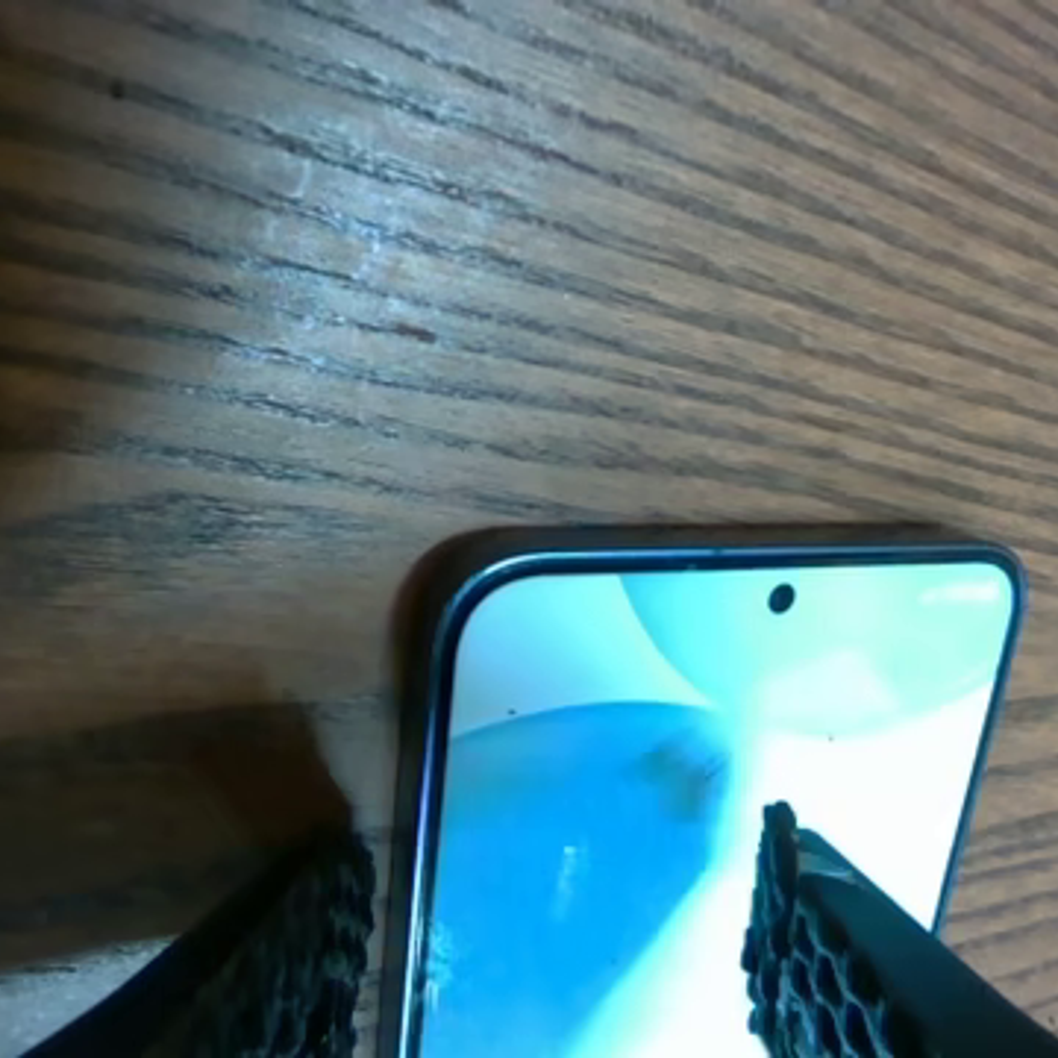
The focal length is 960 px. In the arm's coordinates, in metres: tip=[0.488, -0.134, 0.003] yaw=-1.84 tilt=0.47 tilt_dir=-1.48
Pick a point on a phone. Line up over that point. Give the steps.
Phone: pixel (624, 739)
Going straight down, the gripper lands at: (545, 852)
Offset right in the picture ≈ 0.008 m
Offset up in the picture ≈ 0.012 m
Picture right, in the arm's axes = (cos(yaw), sin(yaw)) = (cos(-1.84), sin(-1.84)) = (-0.266, -0.964)
Picture up, in the arm's axes = (-sin(yaw), cos(yaw)) = (0.964, -0.266)
Move = offset right * picture right + offset up * picture up = 0.008 * (-0.266, -0.964) + 0.012 * (0.964, -0.266) = (0.009, -0.011) m
New position = tip + move = (0.488, -0.134) + (0.009, -0.011) = (0.497, -0.145) m
Distance to move = sqrt(0.009^2 + (-0.011)^2) = 0.014 m
Lined up before the move (within 0.02 m)? 0.014 < 0.02, so yes
